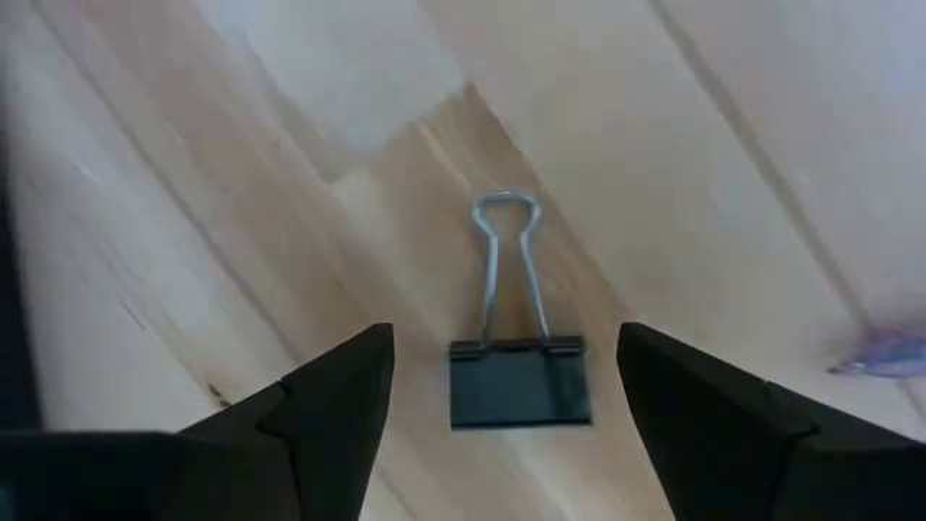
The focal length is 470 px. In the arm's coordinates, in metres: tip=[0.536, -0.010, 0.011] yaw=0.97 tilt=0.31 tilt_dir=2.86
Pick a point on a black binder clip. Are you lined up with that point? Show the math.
Black binder clip: at (520, 382)
Going straight down, the gripper lands at: (509, 342)
Offset right in the image ≈ 0.003 m
Offset up in the image ≈ -0.010 m
Image right, in the arm's axes = (cos(yaw), sin(yaw)) = (cos(0.97), sin(0.97)) = (0.565, 0.825)
Image up, in the arm's axes = (-sin(yaw), cos(yaw)) = (-0.825, 0.565)
Move = offset right · image right + offset up · image up = 0.003 · (0.565, 0.825) + (-0.010) · (-0.825, 0.565) = (0.010, -0.003) m
New position = tip + move = (0.536, -0.010) + (0.010, -0.003) = (0.546, -0.013) m
Distance to move = √(0.010² + (-0.003)²) = 0.010 m
Lined up (within 0.02 m)? 0.010 < 0.02, so yes
